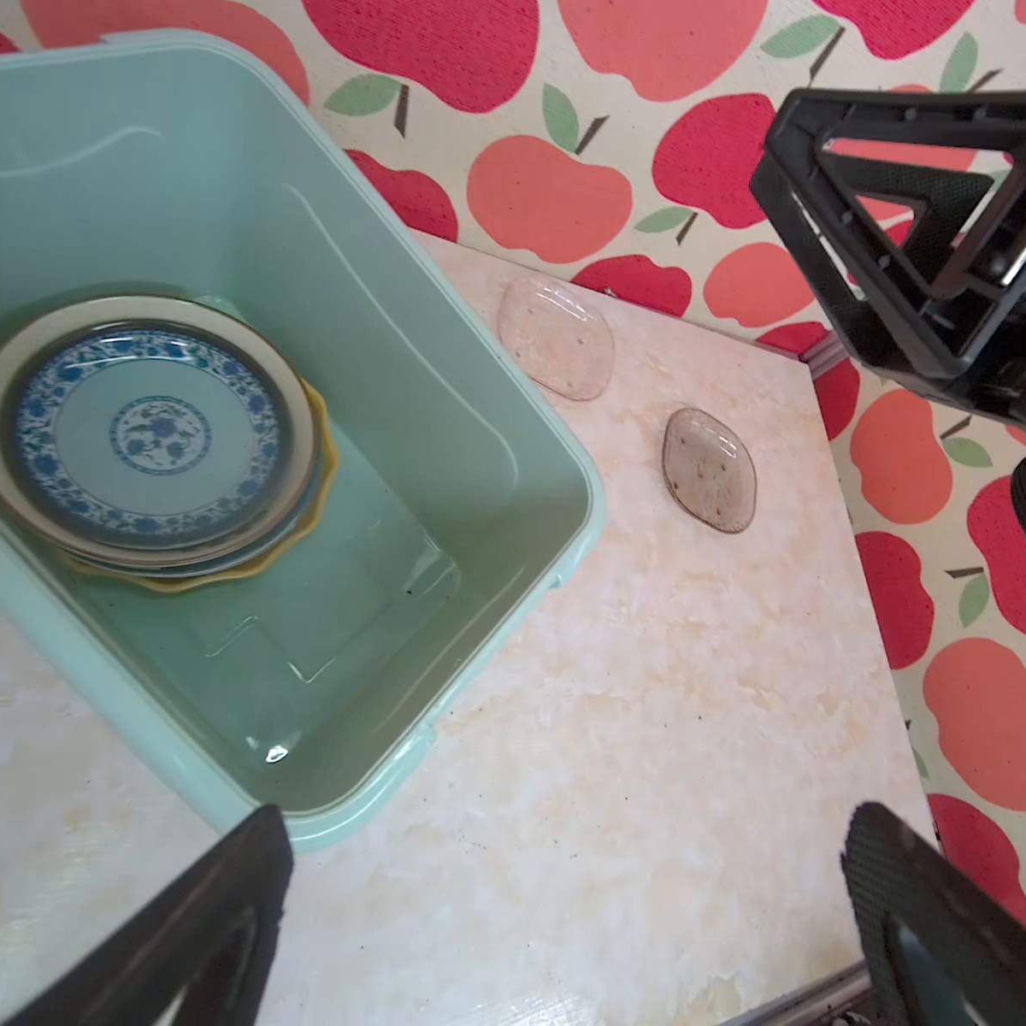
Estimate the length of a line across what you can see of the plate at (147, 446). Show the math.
True span ≈ 17.4 cm
Edges: (124, 297), (163, 567)
Span in the image = √((163 - 124)² + (567 - 297)²) = 273 px
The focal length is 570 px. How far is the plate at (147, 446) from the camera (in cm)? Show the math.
Distance = focal length · true span / span in the image = 570 · 17.4 / 273 = 36.3 cm
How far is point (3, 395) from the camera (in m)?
0.330
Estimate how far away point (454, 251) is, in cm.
62.9
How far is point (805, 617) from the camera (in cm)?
70.7
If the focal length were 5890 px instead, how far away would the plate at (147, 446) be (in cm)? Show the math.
Distance = focal length · true span / span in the image = 5890 · 17.4 / 273 = 375.4 cm
